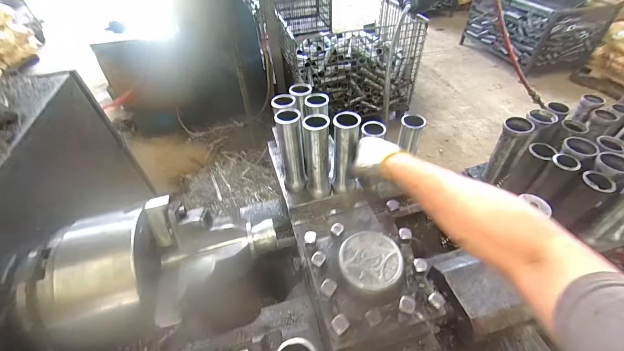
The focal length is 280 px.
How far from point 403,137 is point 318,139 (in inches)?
8.18

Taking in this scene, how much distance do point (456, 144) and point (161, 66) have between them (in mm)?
2367

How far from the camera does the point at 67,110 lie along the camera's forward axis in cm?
61.0

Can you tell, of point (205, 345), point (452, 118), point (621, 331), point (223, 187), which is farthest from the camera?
point (452, 118)

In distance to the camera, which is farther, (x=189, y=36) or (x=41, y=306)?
(x=189, y=36)

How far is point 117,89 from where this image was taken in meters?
2.11

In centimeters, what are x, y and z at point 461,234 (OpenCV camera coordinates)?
(19.2, 7.6, 35.9)

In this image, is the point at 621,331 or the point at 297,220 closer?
the point at 621,331

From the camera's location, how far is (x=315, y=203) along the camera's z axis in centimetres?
63.1

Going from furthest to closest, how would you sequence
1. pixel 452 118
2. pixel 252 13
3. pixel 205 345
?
pixel 452 118
pixel 252 13
pixel 205 345

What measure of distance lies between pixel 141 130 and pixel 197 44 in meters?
0.84

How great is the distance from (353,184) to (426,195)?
10.61 inches

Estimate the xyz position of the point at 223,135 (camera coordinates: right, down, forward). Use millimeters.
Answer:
(-713, -326, 2259)

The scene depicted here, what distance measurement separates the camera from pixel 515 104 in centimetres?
222.3

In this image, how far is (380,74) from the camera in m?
2.03

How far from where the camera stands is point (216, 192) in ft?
3.75

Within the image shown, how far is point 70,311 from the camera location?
1.170 feet

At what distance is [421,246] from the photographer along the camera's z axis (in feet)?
2.40

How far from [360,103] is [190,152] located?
139.1 centimetres

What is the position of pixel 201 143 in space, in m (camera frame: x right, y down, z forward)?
(-0.904, -0.262, 2.274)

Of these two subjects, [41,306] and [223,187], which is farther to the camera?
[223,187]

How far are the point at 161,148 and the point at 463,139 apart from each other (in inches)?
95.03

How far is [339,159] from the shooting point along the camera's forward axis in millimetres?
592
